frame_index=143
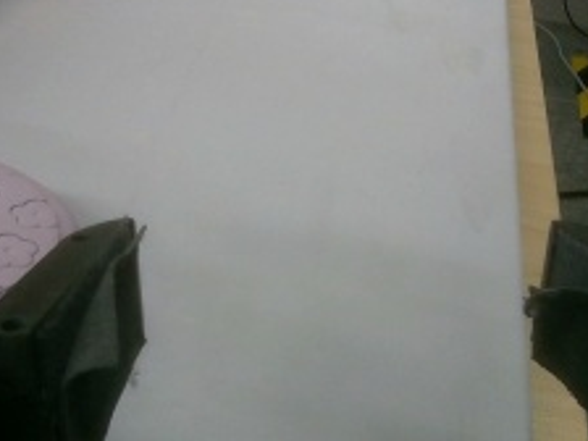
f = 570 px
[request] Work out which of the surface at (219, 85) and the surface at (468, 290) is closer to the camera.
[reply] the surface at (468, 290)
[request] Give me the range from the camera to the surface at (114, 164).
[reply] 0.182m
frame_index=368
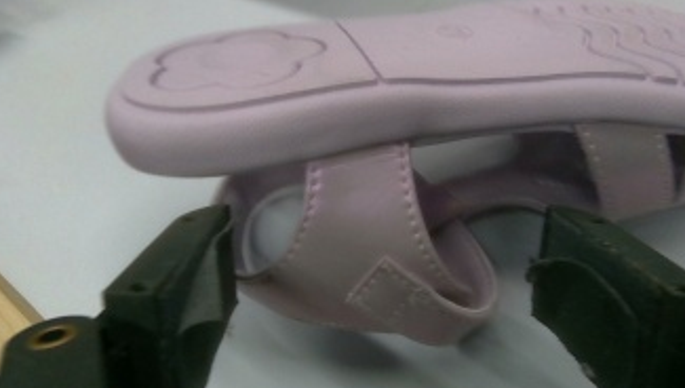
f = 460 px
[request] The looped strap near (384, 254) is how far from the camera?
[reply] 0.089m
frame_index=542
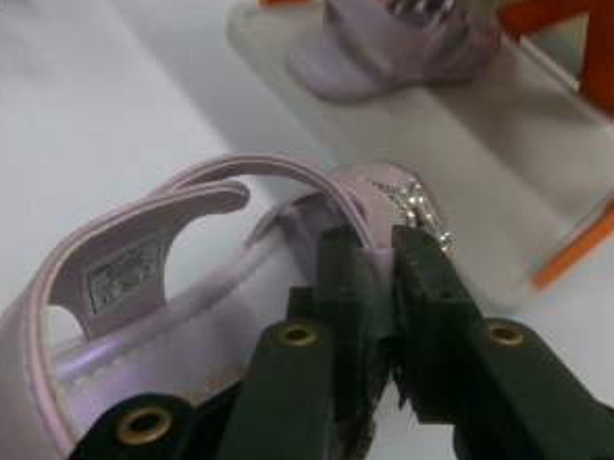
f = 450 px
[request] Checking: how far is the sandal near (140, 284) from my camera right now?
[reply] 0.134m
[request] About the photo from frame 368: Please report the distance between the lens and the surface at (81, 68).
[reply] 0.223m
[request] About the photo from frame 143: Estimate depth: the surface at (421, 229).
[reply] 0.170m
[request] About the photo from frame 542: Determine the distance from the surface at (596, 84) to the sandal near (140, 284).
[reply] 0.389m
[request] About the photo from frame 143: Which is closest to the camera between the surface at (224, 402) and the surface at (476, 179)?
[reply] the surface at (224, 402)
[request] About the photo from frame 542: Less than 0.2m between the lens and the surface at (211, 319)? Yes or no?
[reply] yes
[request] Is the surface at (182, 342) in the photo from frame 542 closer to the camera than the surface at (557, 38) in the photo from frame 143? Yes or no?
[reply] yes
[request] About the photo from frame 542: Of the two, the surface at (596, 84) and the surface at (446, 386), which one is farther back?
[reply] the surface at (596, 84)
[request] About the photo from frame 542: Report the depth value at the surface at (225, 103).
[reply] 0.245m
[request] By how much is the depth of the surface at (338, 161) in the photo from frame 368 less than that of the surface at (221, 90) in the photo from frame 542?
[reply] 0.155m
